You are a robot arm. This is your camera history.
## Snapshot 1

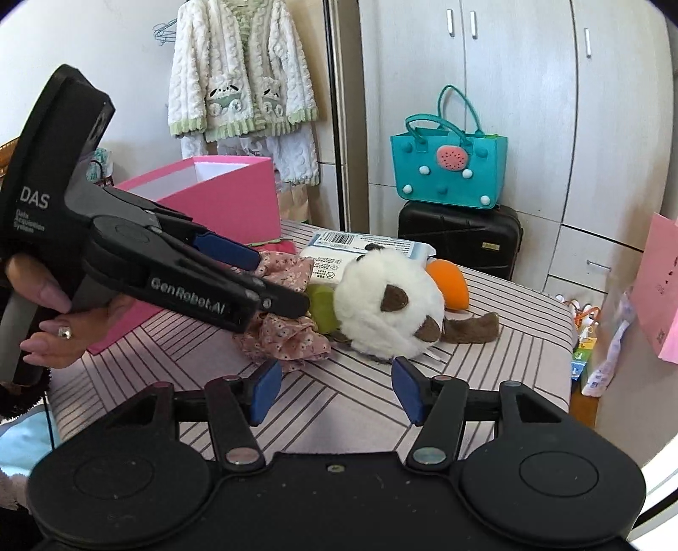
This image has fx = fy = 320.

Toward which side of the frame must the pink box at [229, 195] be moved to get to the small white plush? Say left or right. Right
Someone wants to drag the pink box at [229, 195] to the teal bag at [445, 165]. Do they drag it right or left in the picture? Right
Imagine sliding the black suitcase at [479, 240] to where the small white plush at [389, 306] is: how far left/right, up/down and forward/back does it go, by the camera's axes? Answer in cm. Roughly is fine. Left 34 cm, down 15 cm, back 56 cm
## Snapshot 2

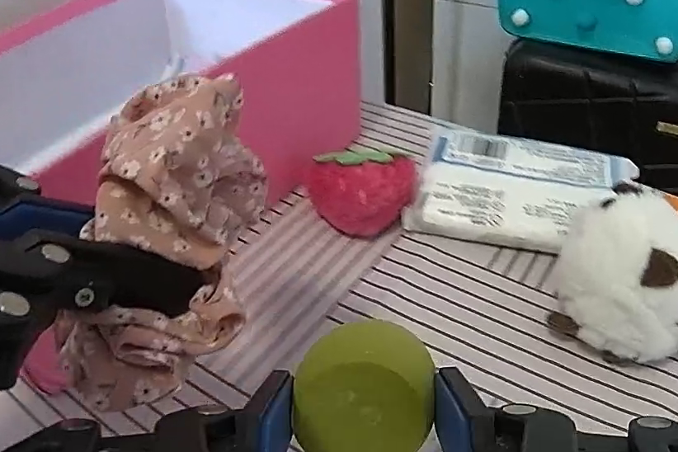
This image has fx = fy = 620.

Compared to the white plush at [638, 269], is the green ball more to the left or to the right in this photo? Left
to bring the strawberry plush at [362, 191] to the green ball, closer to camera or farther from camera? Closer
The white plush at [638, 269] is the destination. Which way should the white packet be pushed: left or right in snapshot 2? Right
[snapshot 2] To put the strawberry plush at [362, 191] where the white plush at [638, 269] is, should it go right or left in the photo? Right
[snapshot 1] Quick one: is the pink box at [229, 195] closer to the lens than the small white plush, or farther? Farther
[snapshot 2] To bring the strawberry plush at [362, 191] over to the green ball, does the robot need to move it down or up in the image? Down
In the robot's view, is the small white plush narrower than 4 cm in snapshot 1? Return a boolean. False
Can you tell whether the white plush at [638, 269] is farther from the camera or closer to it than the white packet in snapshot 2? Closer
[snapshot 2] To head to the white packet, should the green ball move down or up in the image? Up
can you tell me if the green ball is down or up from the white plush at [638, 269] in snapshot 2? Down
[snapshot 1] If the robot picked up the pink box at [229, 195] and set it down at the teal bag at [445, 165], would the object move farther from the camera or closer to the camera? Farther
